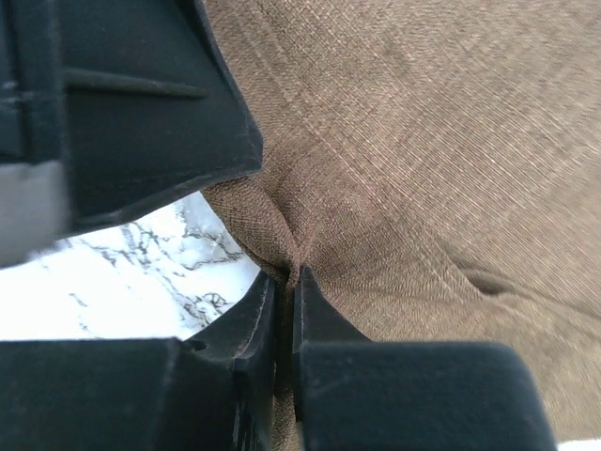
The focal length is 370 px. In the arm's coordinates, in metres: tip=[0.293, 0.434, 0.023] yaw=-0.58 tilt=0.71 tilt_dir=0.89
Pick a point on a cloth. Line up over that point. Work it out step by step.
Cloth: at (430, 127)
Going straight down, the gripper lands at: (287, 272)
Offset right in the picture ≈ 0.058 m
Offset up in the picture ≈ 0.059 m
Picture right, in the arm's axes = (cos(yaw), sin(yaw)) = (cos(-0.58), sin(-0.58)) = (0.836, -0.548)
Picture up, in the arm's axes = (-sin(yaw), cos(yaw)) = (0.548, 0.836)
Move = offset right × picture right + offset up × picture up = 0.058 × (0.836, -0.548) + 0.059 × (0.548, 0.836) = (0.081, 0.018) m
New position = tip + move = (0.293, 0.434) + (0.081, 0.018) = (0.374, 0.452) m
Distance to move = √(0.081² + 0.018²) = 0.083 m
Already lined up (within 0.02 m)? 0.083 ≥ 0.02, so no
